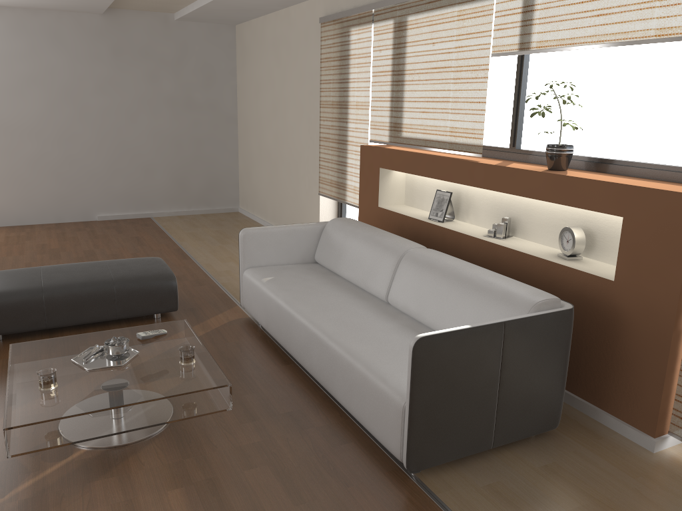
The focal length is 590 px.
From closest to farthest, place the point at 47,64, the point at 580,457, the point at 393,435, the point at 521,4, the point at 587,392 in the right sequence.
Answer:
the point at 393,435, the point at 580,457, the point at 587,392, the point at 521,4, the point at 47,64

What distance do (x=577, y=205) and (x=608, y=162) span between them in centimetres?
39

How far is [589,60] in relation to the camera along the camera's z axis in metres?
3.27

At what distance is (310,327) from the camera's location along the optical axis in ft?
10.5

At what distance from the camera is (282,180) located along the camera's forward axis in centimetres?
687

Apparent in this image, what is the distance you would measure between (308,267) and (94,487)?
7.33 ft

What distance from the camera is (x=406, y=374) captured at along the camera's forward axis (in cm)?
260

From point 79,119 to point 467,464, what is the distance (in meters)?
6.53

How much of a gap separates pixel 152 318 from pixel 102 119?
13.5ft

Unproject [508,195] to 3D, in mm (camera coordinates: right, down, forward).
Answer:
(1077, -383, 3797)

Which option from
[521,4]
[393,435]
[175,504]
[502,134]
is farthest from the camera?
[502,134]

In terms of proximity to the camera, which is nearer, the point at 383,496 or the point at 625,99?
the point at 383,496

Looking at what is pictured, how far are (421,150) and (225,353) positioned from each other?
214cm

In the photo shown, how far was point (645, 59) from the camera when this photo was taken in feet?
9.77

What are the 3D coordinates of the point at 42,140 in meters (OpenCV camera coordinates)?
(-3.60, -1.40, 7.14)

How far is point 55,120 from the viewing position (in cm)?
715

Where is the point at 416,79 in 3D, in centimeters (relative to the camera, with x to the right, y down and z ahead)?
(55, -128, 428)

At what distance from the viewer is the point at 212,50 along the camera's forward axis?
7786mm

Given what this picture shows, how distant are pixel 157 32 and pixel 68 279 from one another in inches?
180

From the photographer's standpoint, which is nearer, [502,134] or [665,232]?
[665,232]

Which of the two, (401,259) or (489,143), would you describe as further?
(489,143)

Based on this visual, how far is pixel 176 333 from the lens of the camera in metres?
3.22

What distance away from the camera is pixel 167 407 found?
2682mm
